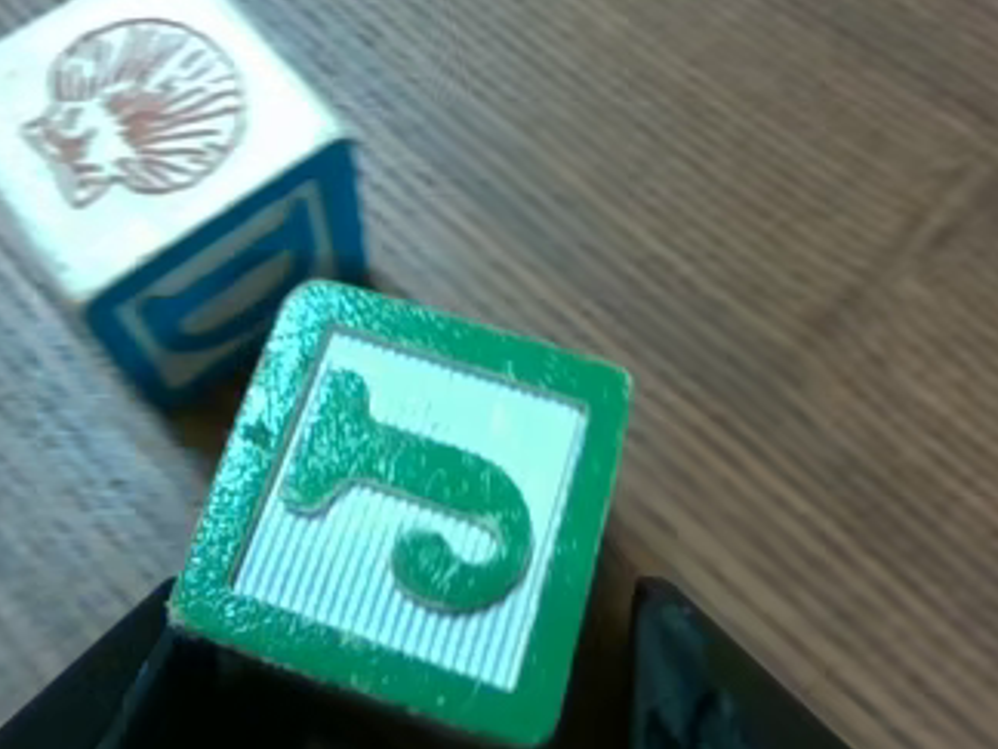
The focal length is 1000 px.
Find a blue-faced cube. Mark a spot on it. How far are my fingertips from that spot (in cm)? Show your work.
Where the fingertips would meet: pixel (420, 625), depth ≈ 9.5 cm
Blue-faced cube: pixel (155, 140), depth ≈ 9.3 cm
Forward = object depth - fingertip depth = 9.3 - 9.5 = -0.2 cm
Right of the fingertips ≈ -2.5 cm
Down from the fingertips ≈ -4.6 cm
Total distance = sqrt(forward^2 + right^2 + down^2) = sqrt((-0.2)^2 + (-2.5)^2 + (-4.6)^2) = 5.2 cm
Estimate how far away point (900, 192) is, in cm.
12.4
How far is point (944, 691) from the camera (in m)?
0.098
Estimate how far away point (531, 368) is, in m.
0.083
